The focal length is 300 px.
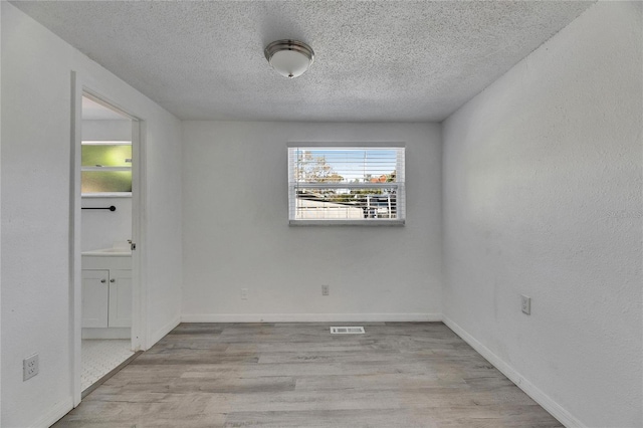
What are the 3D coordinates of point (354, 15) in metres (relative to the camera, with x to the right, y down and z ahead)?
(0.17, -1.06, 1.59)

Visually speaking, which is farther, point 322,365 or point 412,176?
point 412,176

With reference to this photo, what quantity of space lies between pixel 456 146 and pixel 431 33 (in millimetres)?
1574

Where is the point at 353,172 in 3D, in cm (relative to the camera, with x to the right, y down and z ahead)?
(37, -49, 351)

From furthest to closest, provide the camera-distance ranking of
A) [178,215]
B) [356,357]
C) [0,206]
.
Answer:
[178,215] → [356,357] → [0,206]

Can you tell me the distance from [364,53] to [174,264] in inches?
110

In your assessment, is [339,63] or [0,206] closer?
[0,206]

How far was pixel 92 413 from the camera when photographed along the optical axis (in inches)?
73.3

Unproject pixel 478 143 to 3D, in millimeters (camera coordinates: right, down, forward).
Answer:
(1404, -633, 2670)

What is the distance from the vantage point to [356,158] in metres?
3.52

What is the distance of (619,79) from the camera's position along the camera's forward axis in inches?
56.5

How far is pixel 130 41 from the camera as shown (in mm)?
1860

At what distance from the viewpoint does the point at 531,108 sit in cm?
201

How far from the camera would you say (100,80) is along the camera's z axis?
7.09 ft

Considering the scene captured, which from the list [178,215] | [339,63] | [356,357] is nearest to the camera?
[339,63]

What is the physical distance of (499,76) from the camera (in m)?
2.33

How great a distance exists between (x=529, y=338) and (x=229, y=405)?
2049 millimetres

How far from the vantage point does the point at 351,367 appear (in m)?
2.41

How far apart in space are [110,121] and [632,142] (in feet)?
15.0

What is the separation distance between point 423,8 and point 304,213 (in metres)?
2.34

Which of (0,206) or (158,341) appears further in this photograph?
(158,341)

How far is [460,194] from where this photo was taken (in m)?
3.02

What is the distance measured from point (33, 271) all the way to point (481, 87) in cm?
338
